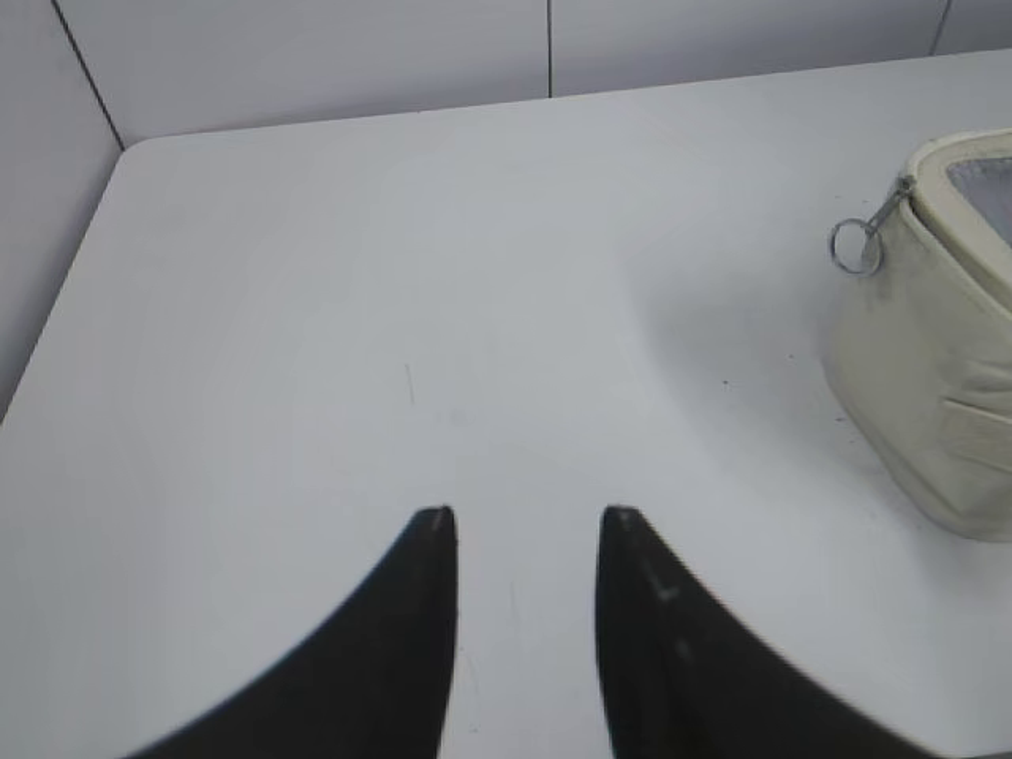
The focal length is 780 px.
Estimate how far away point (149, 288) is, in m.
0.55
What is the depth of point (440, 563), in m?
0.10
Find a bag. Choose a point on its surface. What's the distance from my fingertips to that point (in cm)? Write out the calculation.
Where the fingertips would meet: at (523, 583), depth: about 12.0 cm
Bag: at (919, 356), depth: about 35.9 cm
Forward = object depth - fingertip depth = 35.9 - 12.0 = 23.9 cm
Right of the fingertips: about 18.6 cm
Down from the fingertips: about -3.4 cm
Distance = sqrt(forward^2 + right^2 + down^2) = sqrt(23.9^2 + 18.6^2 + (-3.4)^2) = 30.5 cm
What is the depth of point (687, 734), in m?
0.07
